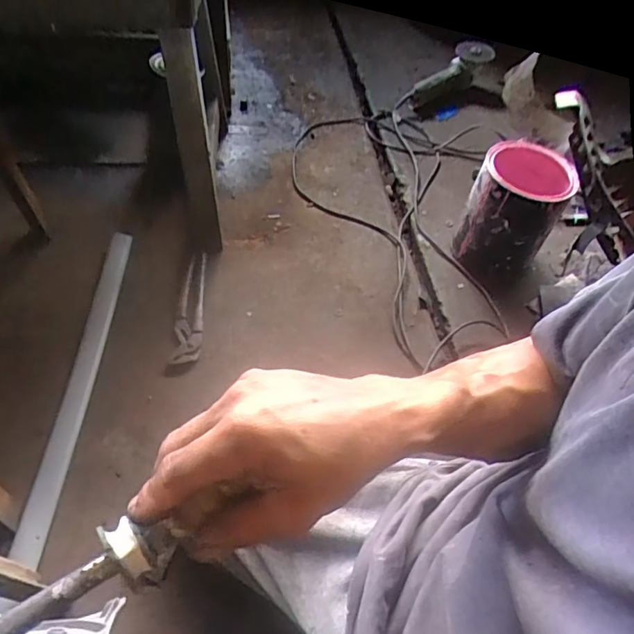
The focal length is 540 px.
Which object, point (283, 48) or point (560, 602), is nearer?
point (560, 602)

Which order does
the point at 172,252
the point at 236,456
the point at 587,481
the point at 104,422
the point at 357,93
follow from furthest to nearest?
the point at 357,93 → the point at 172,252 → the point at 104,422 → the point at 587,481 → the point at 236,456

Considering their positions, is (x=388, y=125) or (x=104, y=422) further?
(x=388, y=125)

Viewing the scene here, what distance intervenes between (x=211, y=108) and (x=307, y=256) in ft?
1.71

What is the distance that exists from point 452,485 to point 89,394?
1.768 feet

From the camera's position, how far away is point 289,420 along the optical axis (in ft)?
0.82

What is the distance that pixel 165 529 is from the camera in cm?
26.7

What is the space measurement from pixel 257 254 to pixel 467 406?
738 mm

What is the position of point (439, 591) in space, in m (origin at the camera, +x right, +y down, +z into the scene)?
(0.091, 0.204, 0.402)

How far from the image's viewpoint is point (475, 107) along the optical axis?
132.5 cm

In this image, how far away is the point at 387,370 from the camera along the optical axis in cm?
89.0

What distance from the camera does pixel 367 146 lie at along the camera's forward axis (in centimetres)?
126.4

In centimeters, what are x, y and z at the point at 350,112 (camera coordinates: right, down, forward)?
(8.7, -52.8, 139.4)

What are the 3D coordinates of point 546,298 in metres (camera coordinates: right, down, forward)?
(0.422, -0.034, 0.994)

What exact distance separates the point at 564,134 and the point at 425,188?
371 millimetres

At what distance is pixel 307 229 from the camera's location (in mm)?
1061

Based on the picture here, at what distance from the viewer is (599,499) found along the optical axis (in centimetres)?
27.4

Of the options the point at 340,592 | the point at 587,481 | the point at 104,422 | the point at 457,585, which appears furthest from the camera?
the point at 104,422

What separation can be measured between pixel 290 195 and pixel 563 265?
56.6 cm

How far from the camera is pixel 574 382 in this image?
1.162 ft

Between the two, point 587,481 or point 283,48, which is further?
point 283,48

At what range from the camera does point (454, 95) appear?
52.69 inches

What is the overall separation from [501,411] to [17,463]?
678mm
